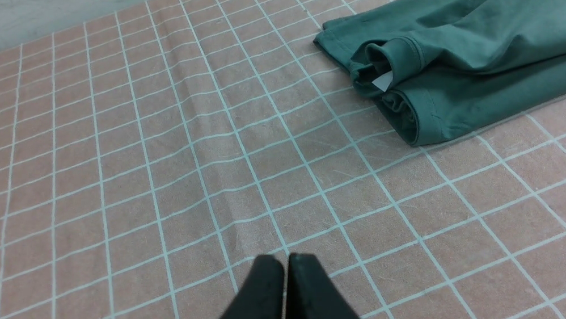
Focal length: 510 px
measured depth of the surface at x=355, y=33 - 0.586m
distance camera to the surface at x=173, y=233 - 0.437m
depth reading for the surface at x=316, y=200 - 0.431m
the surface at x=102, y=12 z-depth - 0.788m
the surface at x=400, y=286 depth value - 0.359m
